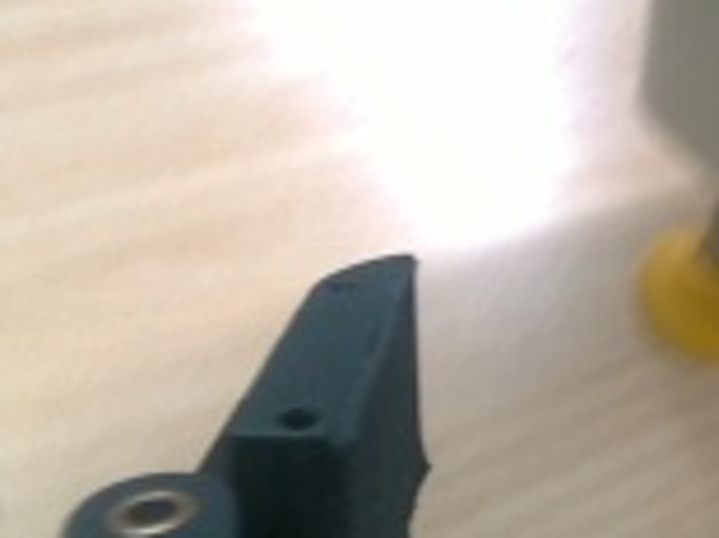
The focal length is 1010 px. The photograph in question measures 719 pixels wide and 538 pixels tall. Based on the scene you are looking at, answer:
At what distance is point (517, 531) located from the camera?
0.241 m

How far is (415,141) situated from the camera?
14.13 inches

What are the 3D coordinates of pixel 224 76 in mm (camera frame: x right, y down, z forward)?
(-48, -72, 389)

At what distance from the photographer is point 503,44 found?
410mm

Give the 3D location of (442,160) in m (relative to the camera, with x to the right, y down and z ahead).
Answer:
(0.030, -0.038, 0.352)

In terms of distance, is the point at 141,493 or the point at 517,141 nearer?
the point at 141,493

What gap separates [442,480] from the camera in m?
0.253

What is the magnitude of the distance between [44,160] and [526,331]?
170mm

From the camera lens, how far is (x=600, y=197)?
0.336 meters

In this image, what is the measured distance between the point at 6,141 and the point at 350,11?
0.147 m

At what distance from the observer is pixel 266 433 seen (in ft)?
0.248

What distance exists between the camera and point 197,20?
1.377ft

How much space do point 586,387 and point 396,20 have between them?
0.673 feet

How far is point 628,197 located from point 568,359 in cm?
8.1

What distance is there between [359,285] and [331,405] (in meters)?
0.022

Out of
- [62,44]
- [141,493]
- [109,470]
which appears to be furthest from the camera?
[62,44]

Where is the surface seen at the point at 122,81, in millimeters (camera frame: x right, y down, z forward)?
(-83, -68, 385)

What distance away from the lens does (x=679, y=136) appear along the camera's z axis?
236mm

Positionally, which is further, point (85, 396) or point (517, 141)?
point (517, 141)

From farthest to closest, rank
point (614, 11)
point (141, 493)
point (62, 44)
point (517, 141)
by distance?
point (614, 11), point (62, 44), point (517, 141), point (141, 493)

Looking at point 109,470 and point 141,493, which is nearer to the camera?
point 141,493

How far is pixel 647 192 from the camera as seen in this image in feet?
1.111

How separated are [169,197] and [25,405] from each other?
0.088 m
